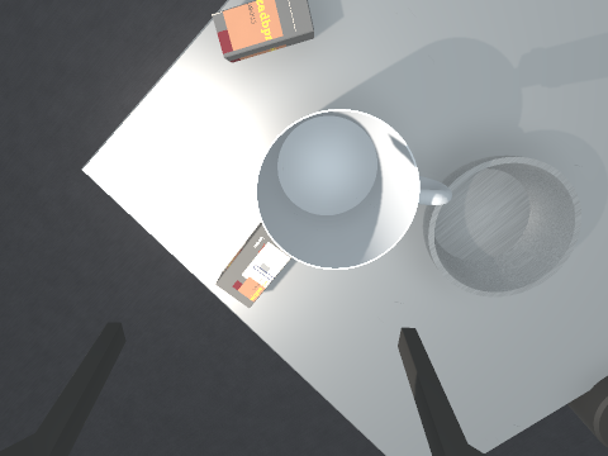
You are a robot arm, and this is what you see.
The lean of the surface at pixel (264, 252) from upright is 90 degrees.
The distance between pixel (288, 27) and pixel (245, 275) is 205 mm.
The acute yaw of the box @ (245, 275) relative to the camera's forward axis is 37 degrees.
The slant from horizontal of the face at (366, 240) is 89 degrees.
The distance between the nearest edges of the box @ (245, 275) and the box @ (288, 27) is 136 mm.
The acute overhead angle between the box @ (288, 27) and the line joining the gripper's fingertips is 15 degrees.
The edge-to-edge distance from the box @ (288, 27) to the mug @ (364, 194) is 58 mm.
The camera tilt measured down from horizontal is 73 degrees.
